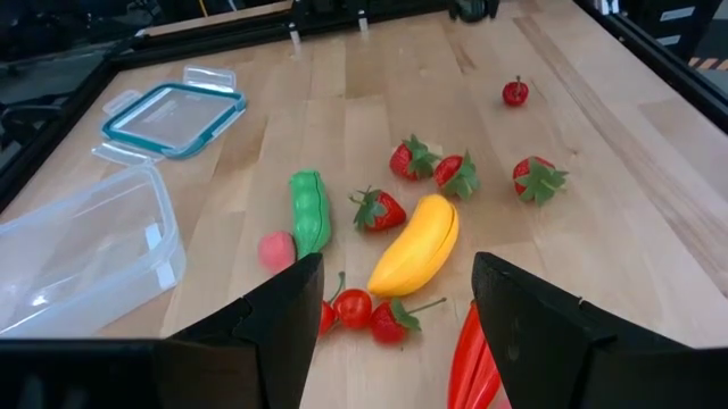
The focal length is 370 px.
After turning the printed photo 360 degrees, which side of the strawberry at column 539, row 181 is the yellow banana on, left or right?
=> Left
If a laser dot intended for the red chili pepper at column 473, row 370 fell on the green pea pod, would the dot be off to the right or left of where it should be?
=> Left
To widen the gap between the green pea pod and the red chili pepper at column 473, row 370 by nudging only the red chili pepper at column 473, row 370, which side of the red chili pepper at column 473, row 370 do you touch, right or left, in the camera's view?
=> Left
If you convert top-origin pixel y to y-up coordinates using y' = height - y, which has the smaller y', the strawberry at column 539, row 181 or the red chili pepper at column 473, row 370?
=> The red chili pepper
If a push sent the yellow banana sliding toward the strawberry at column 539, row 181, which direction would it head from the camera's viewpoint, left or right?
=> Right
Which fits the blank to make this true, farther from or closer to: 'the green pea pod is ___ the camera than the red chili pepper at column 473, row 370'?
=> Farther from
